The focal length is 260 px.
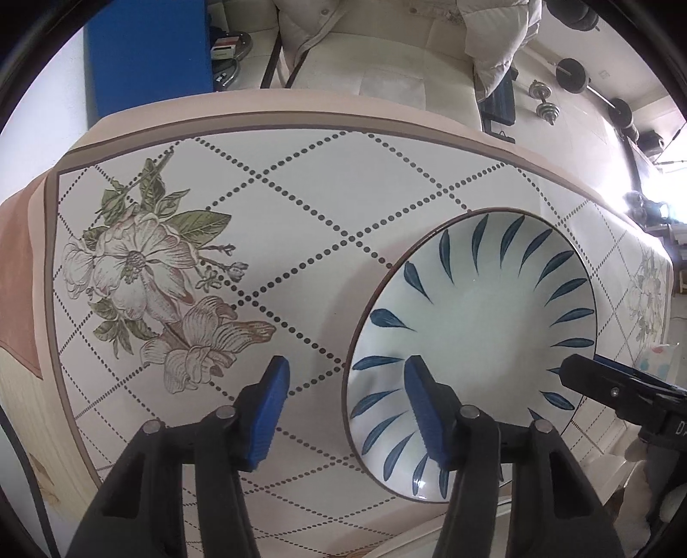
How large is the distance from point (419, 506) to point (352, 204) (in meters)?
0.219

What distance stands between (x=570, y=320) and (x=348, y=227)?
163mm

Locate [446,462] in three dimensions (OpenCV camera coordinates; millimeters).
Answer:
(30, 50, 62)

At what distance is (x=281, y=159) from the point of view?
129mm

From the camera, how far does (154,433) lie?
0.058m

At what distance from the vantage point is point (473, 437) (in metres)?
0.063

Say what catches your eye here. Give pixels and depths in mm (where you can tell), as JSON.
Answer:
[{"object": "cream sofa", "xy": [378, 56]}, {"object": "blue box", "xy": [150, 56]}, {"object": "table", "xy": [301, 172], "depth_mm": 130}]

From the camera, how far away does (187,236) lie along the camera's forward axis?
0.418 feet

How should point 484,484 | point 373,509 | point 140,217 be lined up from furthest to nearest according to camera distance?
point 373,509, point 140,217, point 484,484

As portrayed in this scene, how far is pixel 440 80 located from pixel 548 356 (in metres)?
0.597

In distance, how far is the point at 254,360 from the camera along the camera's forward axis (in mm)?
134

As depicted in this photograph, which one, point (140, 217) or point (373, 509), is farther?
point (373, 509)

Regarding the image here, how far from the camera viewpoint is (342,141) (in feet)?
0.428

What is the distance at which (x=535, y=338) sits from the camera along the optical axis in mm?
144

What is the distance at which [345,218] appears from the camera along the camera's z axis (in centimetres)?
13.3

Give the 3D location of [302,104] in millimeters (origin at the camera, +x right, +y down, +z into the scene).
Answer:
(-26, -115, 131)

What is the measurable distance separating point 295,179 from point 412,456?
17.3 cm

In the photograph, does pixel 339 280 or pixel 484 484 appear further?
pixel 339 280
